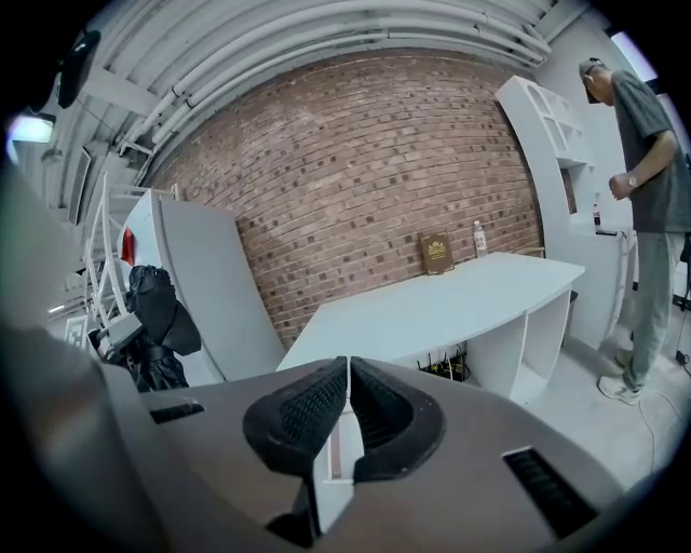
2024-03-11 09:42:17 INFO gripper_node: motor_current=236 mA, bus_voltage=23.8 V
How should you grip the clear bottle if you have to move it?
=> Gently around the middle, keeping it upright.
Would you say the point at (478,235) lies more than 50 cm from where the camera is?
=> Yes.
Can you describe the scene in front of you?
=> I see a room with a brick wall, exposed white pipes along the ceiling and a white desk against the wall. A person in a dark T-shirt and light trousers stands on the right, near a white shelving unit. On the left there is a tall pale cabinet with something black and bulky beside it.
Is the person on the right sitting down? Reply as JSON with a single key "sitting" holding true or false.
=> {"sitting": false}
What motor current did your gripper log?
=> 236 mA
